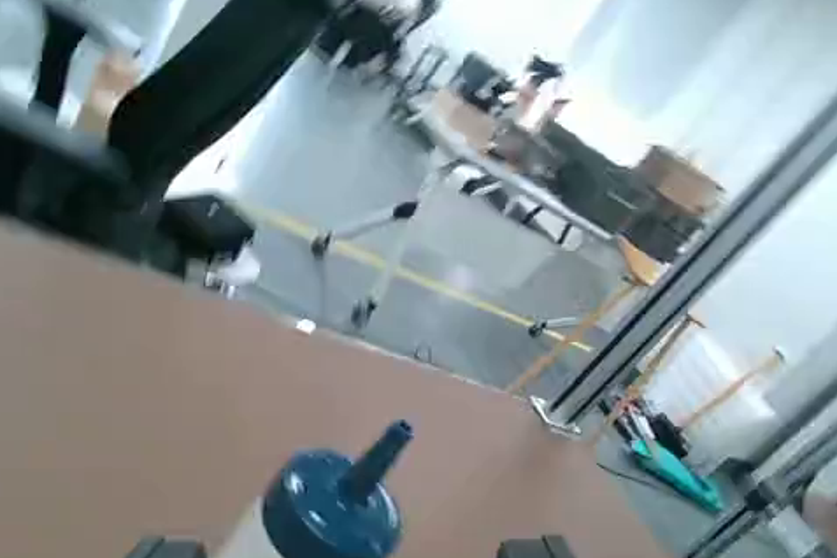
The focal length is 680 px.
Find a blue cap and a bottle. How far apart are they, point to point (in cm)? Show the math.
Blue cap: at (332, 520), depth ≈ 24.5 cm
Bottle: at (306, 548), depth ≈ 24.0 cm
Difference across the image ≈ 1.2 cm
Depth difference = 24.5 − 24.0 = 0.5 cm
Total distance = √(difference across the image² + depth difference²) = √(1.2² + 0.5²) = 1.3 cm
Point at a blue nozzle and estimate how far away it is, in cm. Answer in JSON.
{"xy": [360, 481], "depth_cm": 25.5}
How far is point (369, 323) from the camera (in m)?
2.616
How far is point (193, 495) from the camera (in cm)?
43.4
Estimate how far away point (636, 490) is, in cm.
276.9
